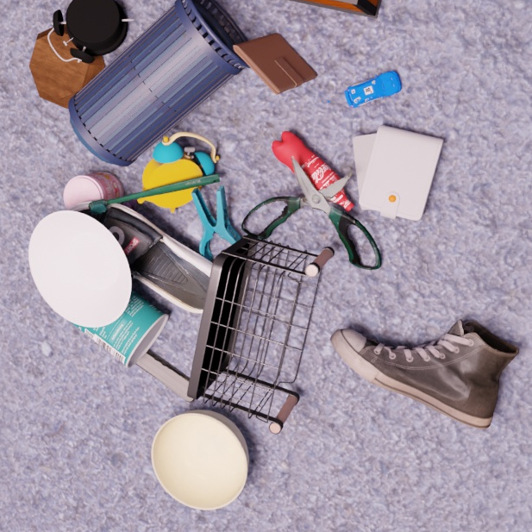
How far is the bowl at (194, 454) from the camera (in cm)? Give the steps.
Edges: (199, 410), (199, 510)
True span across the line of sight ~ 15.1 cm
Apparent span = 510 - 410 = 100 px
Focal length ~ 790 px
Depth = focal length * true span / apparent span = 790 * 15.1 / 100 = 119.3 cm
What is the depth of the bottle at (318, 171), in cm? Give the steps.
Edges: (275, 140), (352, 208)
True span across the line of sight ~ 14.2 cm
Apparent span = sqrt((352 - 275)**2 + (208 - 140)**2) = 103 px
Depth = focal length * true span / apparent span = 790 * 14.2 / 103 = 108.9 cm
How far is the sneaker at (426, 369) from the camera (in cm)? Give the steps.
Edges: (332, 334), (496, 406)
True span across the line of sight ~ 24.0 cm
Apparent span = sqrt((496 - 332)**2 + (406 - 334)**2) = 179 px
Depth = focal length * true span / apparent span = 790 * 24.0 / 179 = 105.9 cm
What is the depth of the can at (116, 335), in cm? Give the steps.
Edges: (77, 325), (129, 366)
True span across the line of sight ~ 10.1 cm
Apparent span = sqrt((129 - 77)**2 + (366 - 325)**2) = 66 px
Depth = focal length * true span / apparent span = 790 * 10.1 / 66 = 120.9 cm
